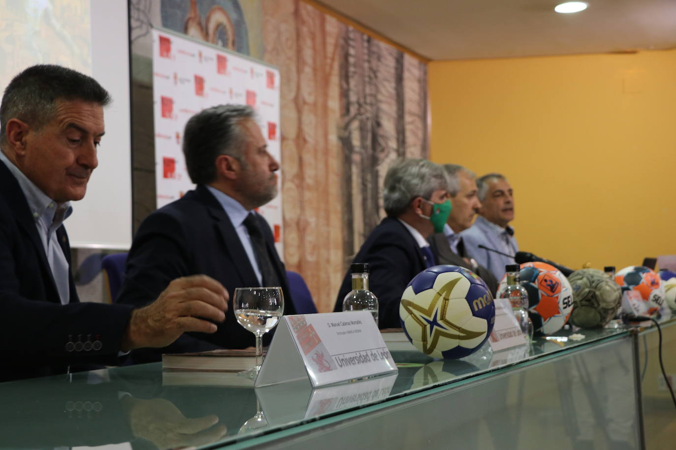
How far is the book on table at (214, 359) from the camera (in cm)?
131.6
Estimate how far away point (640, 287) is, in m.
2.617
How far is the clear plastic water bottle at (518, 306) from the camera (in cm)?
182.1
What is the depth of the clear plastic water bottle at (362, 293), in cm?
155.0
